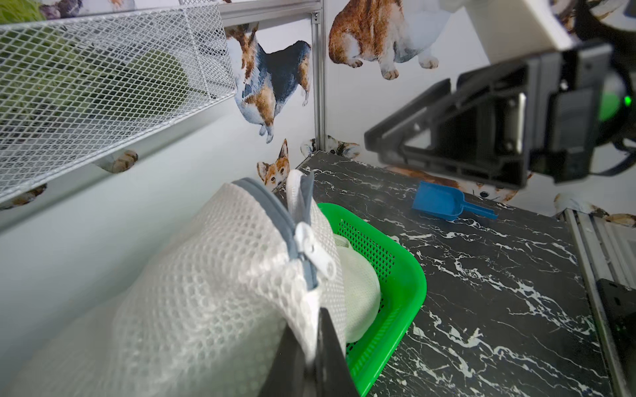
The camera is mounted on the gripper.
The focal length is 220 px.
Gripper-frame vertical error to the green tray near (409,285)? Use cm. down 20.8
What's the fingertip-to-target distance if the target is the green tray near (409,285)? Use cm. 33.5
